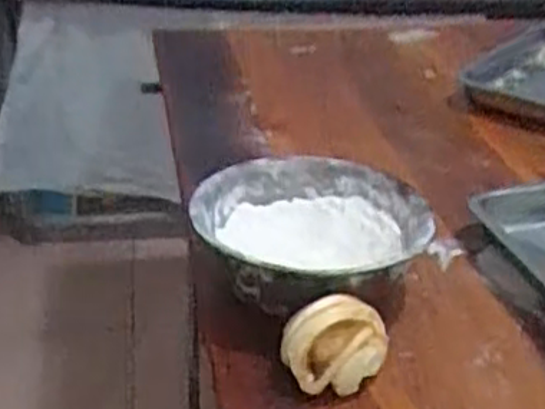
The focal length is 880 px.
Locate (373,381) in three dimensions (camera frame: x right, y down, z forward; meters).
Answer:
(0.084, 0.147, 0.722)

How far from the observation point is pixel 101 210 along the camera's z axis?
2335 millimetres

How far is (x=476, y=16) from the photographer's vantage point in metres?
1.946

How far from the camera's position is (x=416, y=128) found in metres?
1.297

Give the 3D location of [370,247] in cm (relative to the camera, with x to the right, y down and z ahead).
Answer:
(10.3, 4.5, 90.9)

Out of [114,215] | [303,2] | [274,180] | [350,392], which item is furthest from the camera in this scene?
[114,215]

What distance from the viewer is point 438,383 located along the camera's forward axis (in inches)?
28.78

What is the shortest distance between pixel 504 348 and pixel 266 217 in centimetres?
29.6

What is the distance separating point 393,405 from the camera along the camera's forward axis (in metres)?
0.712

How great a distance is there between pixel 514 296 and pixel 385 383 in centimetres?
20.4

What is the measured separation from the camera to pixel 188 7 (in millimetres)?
2139

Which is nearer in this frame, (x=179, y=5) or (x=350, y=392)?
(x=350, y=392)

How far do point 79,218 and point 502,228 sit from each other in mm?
1623

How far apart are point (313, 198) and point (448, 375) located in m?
0.294

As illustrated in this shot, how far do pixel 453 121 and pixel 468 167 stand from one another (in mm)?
84

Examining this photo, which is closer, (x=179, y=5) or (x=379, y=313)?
(x=379, y=313)

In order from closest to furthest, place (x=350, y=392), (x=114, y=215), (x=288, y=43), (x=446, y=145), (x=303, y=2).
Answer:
1. (x=350, y=392)
2. (x=446, y=145)
3. (x=288, y=43)
4. (x=303, y=2)
5. (x=114, y=215)

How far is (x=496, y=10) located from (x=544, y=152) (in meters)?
0.823

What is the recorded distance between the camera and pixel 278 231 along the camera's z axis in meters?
0.943

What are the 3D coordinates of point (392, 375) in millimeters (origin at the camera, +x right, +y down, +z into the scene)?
(102, 145, 739)

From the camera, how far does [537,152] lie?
1228 millimetres

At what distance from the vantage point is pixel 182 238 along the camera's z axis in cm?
230.0

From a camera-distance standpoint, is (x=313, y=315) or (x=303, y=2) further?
(x=303, y=2)
